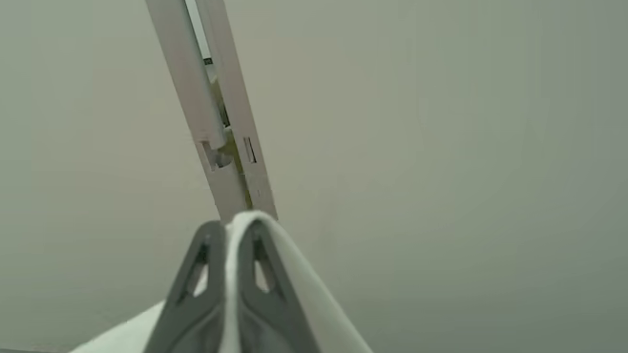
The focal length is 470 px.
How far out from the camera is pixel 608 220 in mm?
533

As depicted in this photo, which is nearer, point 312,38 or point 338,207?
point 312,38

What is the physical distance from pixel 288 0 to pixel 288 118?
0.404ft

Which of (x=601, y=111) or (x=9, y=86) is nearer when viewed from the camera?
(x=601, y=111)

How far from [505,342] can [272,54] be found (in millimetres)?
460

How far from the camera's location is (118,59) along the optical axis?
516 mm

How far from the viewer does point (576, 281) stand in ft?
1.895

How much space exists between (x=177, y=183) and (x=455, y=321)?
39.6cm

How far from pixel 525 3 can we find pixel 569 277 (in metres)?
0.308

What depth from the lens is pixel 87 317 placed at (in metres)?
0.774

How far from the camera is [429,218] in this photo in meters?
0.564

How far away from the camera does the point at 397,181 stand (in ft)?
1.794

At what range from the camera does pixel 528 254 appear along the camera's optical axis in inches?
22.41

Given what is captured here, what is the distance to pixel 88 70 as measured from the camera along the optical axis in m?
0.527

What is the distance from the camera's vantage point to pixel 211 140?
55.7 centimetres

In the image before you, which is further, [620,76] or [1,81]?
[1,81]

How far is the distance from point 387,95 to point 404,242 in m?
0.185

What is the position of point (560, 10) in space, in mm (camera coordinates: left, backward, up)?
(-200, -440, 137)

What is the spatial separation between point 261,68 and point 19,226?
49.6cm

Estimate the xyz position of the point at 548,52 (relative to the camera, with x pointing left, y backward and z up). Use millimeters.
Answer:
(-199, -459, 106)

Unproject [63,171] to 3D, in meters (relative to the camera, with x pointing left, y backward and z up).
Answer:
(0.349, -0.612, 0.009)
